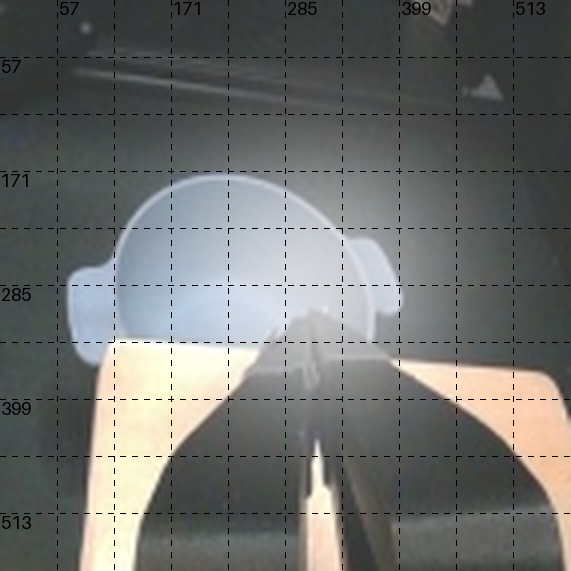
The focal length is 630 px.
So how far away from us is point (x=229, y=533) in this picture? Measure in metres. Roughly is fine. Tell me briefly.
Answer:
Somewhere near 0.07 metres.
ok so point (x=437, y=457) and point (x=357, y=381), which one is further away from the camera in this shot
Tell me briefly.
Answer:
Point (x=357, y=381), by depth.
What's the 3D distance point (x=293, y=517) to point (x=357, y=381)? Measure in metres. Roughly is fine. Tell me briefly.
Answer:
Close to 0.03 metres.
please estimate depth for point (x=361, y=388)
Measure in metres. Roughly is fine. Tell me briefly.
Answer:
Estimated at 0.10 metres.
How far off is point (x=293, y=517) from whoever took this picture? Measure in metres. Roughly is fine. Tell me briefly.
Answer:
Somewhere near 0.08 metres.
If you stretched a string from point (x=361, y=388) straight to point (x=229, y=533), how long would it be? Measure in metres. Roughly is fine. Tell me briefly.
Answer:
approx 0.04 metres
